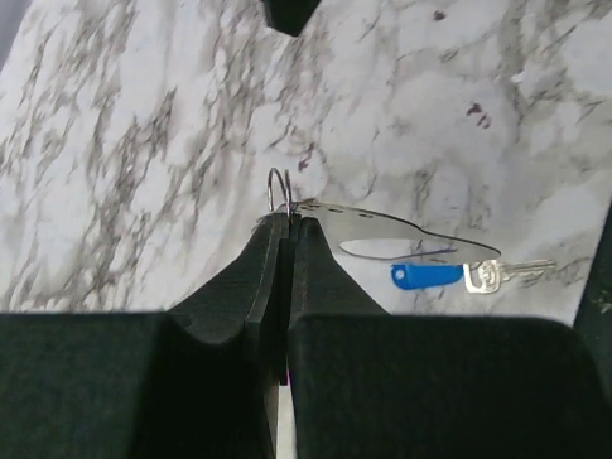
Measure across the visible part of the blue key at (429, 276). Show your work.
Real span ≈ 4.6 cm
Edges: (391, 276), (461, 276)
Apparent span = 461 - 391 = 70 px
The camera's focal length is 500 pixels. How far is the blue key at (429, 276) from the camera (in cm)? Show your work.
Depth = focal length × real span / apparent span = 500 × 4.6 / 70 = 32.9 cm
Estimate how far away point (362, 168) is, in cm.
36.5
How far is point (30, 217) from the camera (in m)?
0.545
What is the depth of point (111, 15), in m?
0.555
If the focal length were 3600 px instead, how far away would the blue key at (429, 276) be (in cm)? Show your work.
Depth = focal length × real span / apparent span = 3600 × 4.6 / 70 = 236.6 cm
